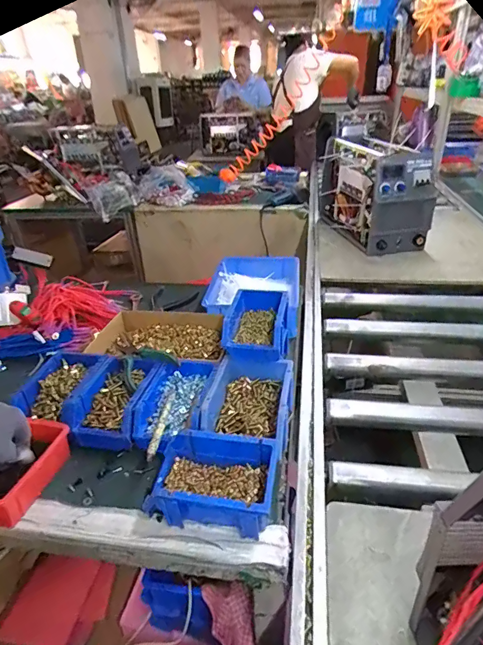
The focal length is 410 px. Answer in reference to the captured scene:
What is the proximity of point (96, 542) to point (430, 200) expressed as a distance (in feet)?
4.098

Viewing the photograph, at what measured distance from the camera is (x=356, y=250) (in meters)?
1.344

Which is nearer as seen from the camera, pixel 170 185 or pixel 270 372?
pixel 270 372

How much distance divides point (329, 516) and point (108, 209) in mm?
1687

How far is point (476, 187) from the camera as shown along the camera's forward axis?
6.841 ft

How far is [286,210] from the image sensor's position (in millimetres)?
1791

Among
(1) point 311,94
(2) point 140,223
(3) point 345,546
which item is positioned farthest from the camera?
(1) point 311,94

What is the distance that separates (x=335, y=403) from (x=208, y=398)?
0.925 feet

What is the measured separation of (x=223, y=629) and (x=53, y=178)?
2.046 m

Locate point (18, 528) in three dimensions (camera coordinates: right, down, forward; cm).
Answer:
(-28.5, 26.3, 52.9)

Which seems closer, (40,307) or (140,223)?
(40,307)

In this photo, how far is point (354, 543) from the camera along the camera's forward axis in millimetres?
527

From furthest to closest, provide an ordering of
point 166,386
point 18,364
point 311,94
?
point 311,94
point 18,364
point 166,386

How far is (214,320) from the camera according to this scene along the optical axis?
87.4 centimetres

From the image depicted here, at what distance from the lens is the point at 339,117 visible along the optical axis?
2549mm

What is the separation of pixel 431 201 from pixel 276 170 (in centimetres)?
108.2

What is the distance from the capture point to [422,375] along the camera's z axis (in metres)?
0.879

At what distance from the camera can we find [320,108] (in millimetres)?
2515

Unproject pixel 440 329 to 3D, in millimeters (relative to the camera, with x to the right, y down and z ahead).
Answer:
(486, 17, 1008)

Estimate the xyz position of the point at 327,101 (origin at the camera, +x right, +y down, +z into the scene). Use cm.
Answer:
(52.6, -134.6, 252.1)

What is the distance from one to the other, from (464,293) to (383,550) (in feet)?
2.898

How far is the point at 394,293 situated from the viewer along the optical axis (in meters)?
1.197

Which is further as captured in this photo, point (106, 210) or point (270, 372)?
point (106, 210)
